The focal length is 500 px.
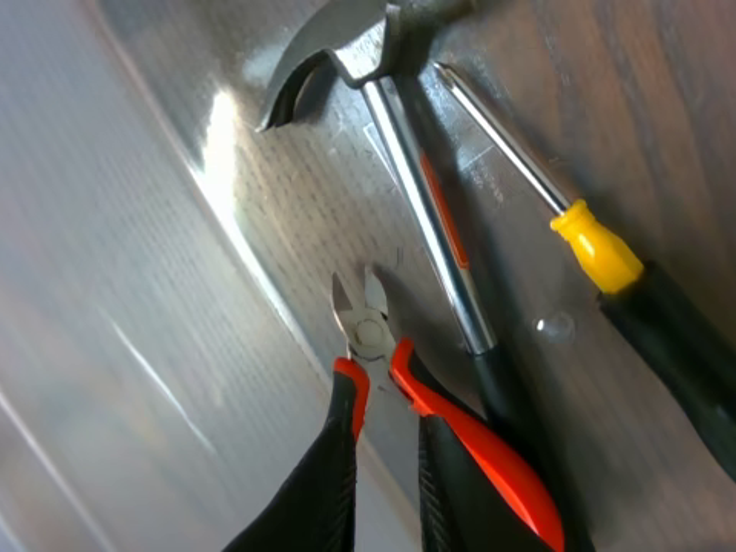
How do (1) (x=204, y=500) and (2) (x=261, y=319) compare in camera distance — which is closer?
(2) (x=261, y=319)

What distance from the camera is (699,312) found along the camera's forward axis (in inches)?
5.19

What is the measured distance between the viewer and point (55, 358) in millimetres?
222

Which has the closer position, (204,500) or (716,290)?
(716,290)

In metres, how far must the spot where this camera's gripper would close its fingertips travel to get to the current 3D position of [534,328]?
0.074

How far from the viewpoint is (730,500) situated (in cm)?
14.5

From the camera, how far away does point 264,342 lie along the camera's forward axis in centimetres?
18.3

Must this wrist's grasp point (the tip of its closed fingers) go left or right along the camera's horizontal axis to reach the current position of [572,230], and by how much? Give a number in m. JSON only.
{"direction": "right", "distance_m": 0.050}

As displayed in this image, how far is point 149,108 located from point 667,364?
0.175m

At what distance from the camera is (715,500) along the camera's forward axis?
14.7cm

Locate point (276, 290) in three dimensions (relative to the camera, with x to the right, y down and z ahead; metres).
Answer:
(-0.031, 0.005, 0.174)

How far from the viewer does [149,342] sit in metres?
0.201

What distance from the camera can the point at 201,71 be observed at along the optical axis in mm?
159

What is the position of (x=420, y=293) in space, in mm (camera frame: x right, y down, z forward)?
(17, 6, 157)

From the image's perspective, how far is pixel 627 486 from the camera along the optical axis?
154 millimetres

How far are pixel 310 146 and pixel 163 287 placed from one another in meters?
0.082

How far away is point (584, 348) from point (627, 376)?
0.58 inches

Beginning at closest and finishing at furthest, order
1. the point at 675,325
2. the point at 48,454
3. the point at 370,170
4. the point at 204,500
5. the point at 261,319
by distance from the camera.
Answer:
the point at 675,325 < the point at 370,170 < the point at 261,319 < the point at 204,500 < the point at 48,454

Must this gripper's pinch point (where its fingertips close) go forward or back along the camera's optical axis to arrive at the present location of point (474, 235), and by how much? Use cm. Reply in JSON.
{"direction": "forward", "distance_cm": 5.1}

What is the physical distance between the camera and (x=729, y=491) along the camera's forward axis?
145 mm

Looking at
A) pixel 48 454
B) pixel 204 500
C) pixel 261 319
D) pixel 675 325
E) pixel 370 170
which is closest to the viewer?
pixel 675 325

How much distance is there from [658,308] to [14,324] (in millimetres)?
251

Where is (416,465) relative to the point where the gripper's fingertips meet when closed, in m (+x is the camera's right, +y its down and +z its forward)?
(0.014, 0.034, 0.083)

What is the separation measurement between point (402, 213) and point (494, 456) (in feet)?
0.245

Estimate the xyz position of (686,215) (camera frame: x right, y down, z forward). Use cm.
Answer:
(8.4, -1.6, 12.7)

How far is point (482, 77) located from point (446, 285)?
0.058m

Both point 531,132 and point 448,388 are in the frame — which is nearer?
point 531,132
